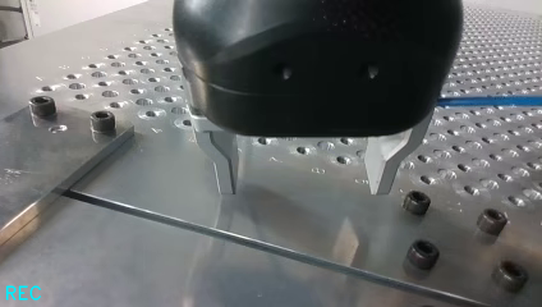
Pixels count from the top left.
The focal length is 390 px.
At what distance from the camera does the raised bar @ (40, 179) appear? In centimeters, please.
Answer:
13.9
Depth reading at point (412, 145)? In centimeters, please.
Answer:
14.6
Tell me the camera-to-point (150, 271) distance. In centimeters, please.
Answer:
11.8
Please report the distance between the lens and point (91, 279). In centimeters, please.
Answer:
11.3
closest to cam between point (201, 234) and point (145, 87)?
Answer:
point (201, 234)
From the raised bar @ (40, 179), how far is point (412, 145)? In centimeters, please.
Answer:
13.6
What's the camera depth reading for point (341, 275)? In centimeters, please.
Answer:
12.6
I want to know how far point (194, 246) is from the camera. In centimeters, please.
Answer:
12.8
